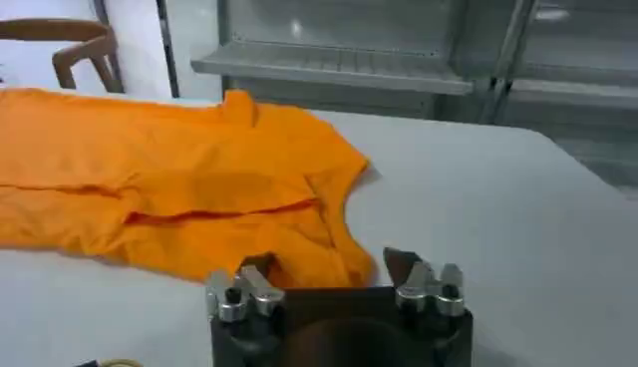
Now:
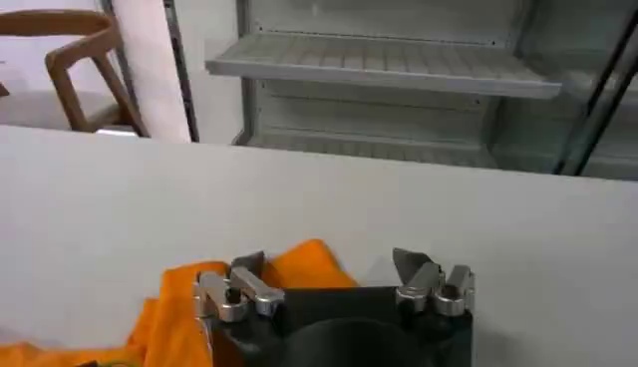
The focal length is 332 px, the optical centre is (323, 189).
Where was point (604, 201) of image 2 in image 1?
[435, 129]
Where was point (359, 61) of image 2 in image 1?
[319, 64]
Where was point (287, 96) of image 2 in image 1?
[262, 96]
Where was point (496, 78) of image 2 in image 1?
[425, 78]
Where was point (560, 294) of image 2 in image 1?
[382, 158]
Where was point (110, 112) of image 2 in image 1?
hidden
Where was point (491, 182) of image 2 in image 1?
[372, 120]
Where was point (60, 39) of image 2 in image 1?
[58, 44]
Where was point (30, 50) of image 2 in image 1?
[27, 54]
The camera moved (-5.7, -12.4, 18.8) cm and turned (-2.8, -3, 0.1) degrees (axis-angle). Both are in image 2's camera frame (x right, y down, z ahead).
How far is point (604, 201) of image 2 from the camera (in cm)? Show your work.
Same point in image 1: (435, 129)
Lens distortion: small
Corrected for the turn = (435, 129) rotated by (2.8, 3, -0.1) degrees = (456, 111)
Disparity in x = 456 − 604 = -148 px
Pixels from centre = 456 − 323 = 133 px
Depth = (focal length × move right − pixels from centre × move ahead) / disparity = (332 × (-5.7) − 133 × 18.8) / (-148) = (-1892.4 − 2500.4) / (-148) = -4392.8 / (-148) = 29.7 cm
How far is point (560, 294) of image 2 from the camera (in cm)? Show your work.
Same point in image 1: (382, 158)
Lens distortion: small
Corrected for the turn = (382, 158) rotated by (2.8, 3, -0.1) degrees = (400, 141)
Disparity in x = 400 − 560 = -160 px
Pixels from centre = 400 − 323 = 77 px
Depth = (focal length × move right − pixels from centre × move ahead) / disparity = (332 × (-5.7) − 77 × 18.8) / (-160) = (-1892.4 − 1447.6) / (-160) = -3340 / (-160) = 20.9 cm
